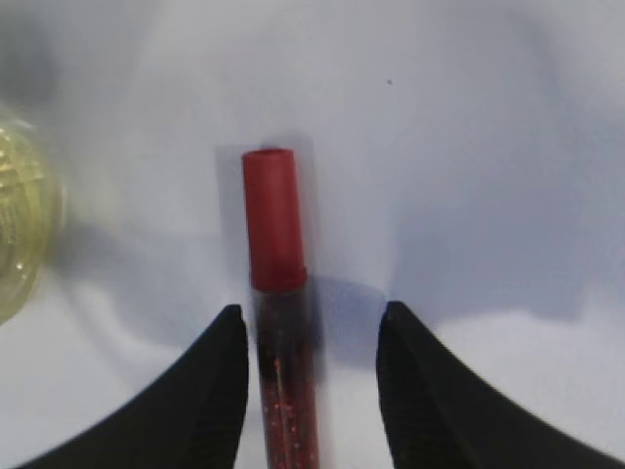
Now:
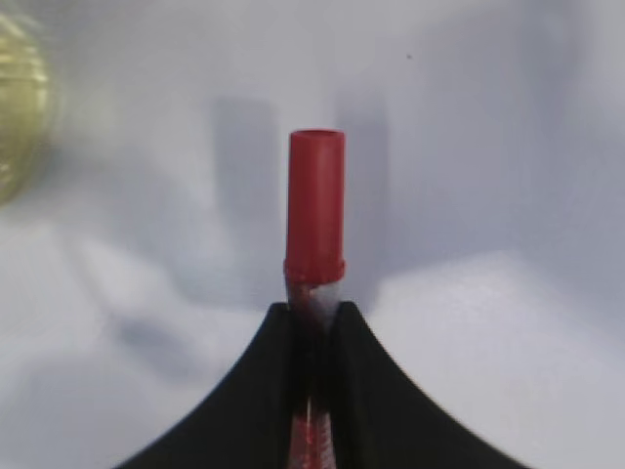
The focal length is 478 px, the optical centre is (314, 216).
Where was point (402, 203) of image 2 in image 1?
[404, 236]
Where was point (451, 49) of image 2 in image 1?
[414, 60]
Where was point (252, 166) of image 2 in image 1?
[236, 230]
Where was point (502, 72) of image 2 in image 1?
[478, 72]
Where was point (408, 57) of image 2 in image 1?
[369, 80]
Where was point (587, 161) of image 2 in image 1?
[603, 147]
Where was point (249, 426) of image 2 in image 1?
on the gripper
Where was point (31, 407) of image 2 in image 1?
out of view
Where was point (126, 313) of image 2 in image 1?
hidden
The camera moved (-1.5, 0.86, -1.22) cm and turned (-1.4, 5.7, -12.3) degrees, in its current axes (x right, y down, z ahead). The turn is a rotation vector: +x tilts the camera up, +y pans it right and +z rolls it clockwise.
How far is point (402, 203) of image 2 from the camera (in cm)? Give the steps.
Match in image 1: (404, 236)
Lens distortion: small
Without the rotation = (404, 236) rotated by (1.4, -5.7, 12.3) degrees = (351, 238)
Shift in x = 351 - 402 = -51 px
Pixels from centre = 351 - 314 = 37 px
Depth = (focal length * move right - pixels from centre * move ahead) / shift = (478 * (-1.5) - 37 * (-1.22)) / (-51) = (-717 - (-45.14)) / (-51) = -671.86 / (-51) = 13.2 cm
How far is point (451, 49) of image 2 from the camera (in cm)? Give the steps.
Match in image 1: (414, 60)
Lens distortion: small
Without the rotation = (414, 60) rotated by (1.4, -5.7, 12.3) degrees = (398, 70)
Shift in x = 398 - 451 = -53 px
Pixels from centre = 398 - 314 = 84 px
Depth = (focal length * move right - pixels from centre * move ahead) / shift = (478 * (-1.5) - 84 * (-1.22)) / (-53) = (-717 - (-102.48)) / (-53) = -614.52 / (-53) = 11.6 cm
